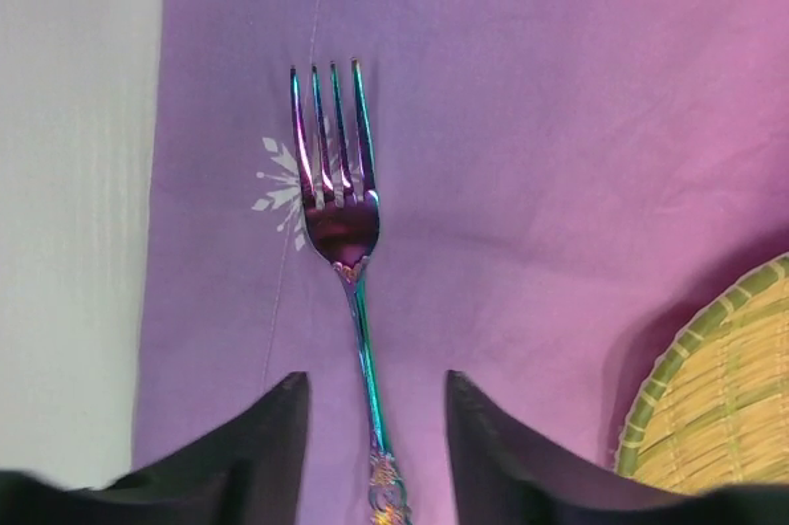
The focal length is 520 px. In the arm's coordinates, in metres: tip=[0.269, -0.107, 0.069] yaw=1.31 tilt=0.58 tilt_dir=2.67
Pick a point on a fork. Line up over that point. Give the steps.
Fork: at (342, 219)
Spot straight below the gripper: (359, 333)
Gap right in the picture ≈ -0.005 m
Gap up in the picture ≈ 0.043 m
Picture right, in the arm's axes = (cos(yaw), sin(yaw)) = (cos(1.31), sin(1.31)) = (0.258, 0.966)
Picture up, in the arm's axes = (-sin(yaw), cos(yaw)) = (-0.966, 0.258)
Move = gap right × picture right + gap up × picture up = -0.005 × (0.258, 0.966) + 0.043 × (-0.966, 0.258) = (-0.043, 0.006) m
Goal = tip + move = (0.269, -0.107) + (-0.043, 0.006) = (0.226, -0.101) m
Distance to move = √((-0.043)² + 0.006²) = 0.043 m
Lined up to begin with (within 0.02 m)? 0.043 ≥ 0.02, so no
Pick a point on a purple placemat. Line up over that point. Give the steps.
Purple placemat: at (581, 155)
Spot straight below the gripper: (359, 333)
Gap right in the picture ≈ 0.081 m
Gap up in the picture ≈ 0.063 m
Picture right, in the arm's axes = (cos(yaw), sin(yaw)) = (cos(1.31), sin(1.31)) = (0.258, 0.966)
Picture up, in the arm's axes = (-sin(yaw), cos(yaw)) = (-0.966, 0.258)
Move = gap right × picture right + gap up × picture up = 0.081 × (0.258, 0.966) + 0.063 × (-0.966, 0.258) = (-0.040, 0.095) m
Goal = tip + move = (0.269, -0.107) + (-0.040, 0.095) = (0.229, -0.012) m
Distance to move = √((-0.040)² + 0.095²) = 0.103 m
Lined up to begin with (within 0.02 m)? 0.103 ≥ 0.02, so no
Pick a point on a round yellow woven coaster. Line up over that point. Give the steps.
Round yellow woven coaster: at (707, 420)
Spot straight below the gripper: (359, 333)
Gap right in the picture ≈ 0.148 m
Gap up in the picture ≈ -0.045 m
Picture right, in the arm's axes = (cos(yaw), sin(yaw)) = (cos(1.31), sin(1.31)) = (0.258, 0.966)
Picture up, in the arm's axes = (-sin(yaw), cos(yaw)) = (-0.966, 0.258)
Move = gap right × picture right + gap up × picture up = 0.148 × (0.258, 0.966) + (-0.045) × (-0.966, 0.258) = (0.082, 0.131) m
Goal = tip + move = (0.269, -0.107) + (0.082, 0.131) = (0.351, 0.024) m
Distance to move = √(0.082² + 0.131²) = 0.155 m
Lined up to begin with (within 0.02 m)? 0.155 ≥ 0.02, so no
